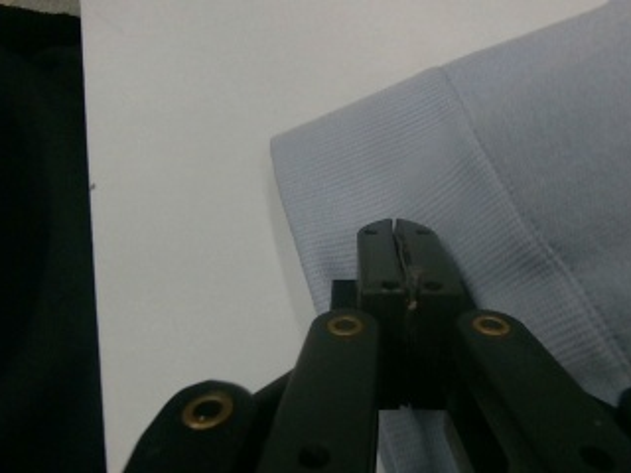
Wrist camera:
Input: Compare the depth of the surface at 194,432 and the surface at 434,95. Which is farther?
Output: surface at 434,95
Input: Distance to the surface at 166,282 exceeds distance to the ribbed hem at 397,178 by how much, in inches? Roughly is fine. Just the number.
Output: 1
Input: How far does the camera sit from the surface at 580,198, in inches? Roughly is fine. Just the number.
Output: 3
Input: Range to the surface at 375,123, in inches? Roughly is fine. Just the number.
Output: 5
